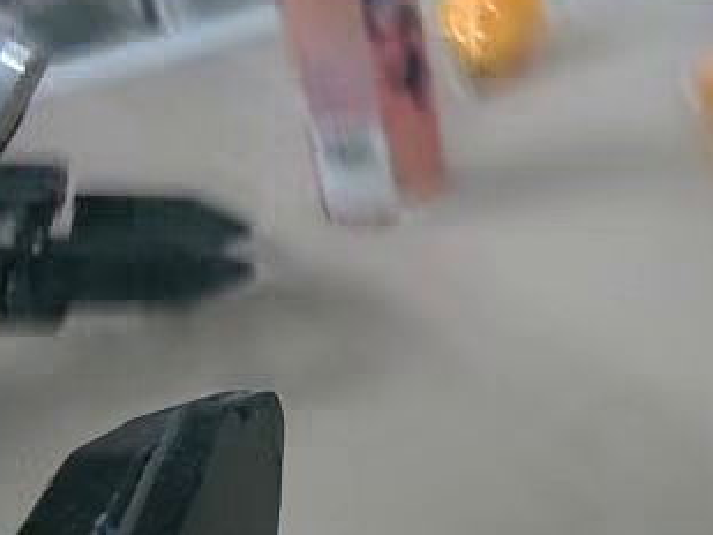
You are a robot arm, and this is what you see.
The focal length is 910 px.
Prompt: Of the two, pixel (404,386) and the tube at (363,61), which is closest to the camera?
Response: pixel (404,386)

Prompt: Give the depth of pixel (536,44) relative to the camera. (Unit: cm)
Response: 62.5

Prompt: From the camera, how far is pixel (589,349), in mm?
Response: 325

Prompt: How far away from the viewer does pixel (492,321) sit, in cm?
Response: 35.4

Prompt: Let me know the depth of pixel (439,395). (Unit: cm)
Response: 31.7

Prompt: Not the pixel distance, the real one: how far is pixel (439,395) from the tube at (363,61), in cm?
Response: 17.2

